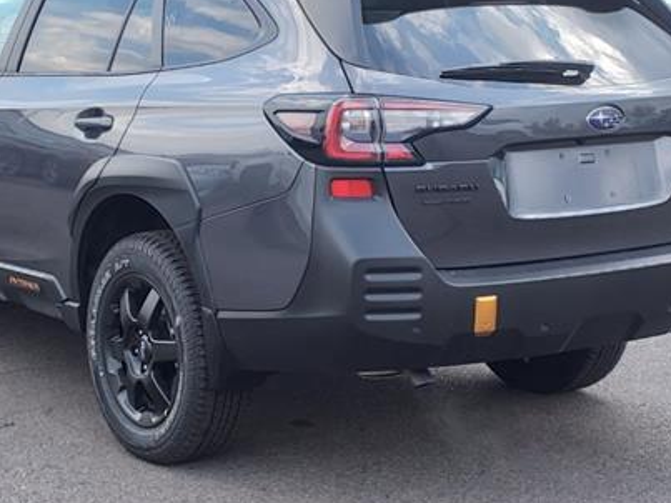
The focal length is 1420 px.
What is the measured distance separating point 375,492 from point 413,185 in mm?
1133

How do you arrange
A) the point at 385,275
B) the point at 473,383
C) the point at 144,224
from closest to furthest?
the point at 385,275, the point at 144,224, the point at 473,383

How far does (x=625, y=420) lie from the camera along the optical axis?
5.42 meters

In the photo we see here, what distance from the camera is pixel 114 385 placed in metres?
5.06

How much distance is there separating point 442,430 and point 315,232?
1437mm

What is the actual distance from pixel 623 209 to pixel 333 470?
52.5 inches

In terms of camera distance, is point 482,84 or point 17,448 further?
point 17,448

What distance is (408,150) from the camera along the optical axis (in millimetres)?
4137

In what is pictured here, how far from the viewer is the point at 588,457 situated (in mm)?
5034

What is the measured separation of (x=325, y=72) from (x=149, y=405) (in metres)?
1.43

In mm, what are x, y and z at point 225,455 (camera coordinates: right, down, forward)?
(-386, 715, 5004)

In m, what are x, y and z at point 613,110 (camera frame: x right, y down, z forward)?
(0.86, -0.44, 4.44)

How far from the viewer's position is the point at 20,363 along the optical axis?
6205 millimetres

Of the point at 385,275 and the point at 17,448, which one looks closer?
the point at 385,275

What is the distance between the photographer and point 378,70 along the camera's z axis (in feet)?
13.9

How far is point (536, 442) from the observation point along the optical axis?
5180 millimetres

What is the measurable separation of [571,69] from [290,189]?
3.35ft

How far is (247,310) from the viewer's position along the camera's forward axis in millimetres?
4357

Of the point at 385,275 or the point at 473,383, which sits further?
the point at 473,383

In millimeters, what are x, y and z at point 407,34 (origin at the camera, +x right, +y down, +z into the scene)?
(220, -668, 4367)

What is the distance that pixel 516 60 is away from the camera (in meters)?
4.45

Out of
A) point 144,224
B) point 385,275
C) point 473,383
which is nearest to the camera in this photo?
point 385,275

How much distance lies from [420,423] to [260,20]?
1.70 metres
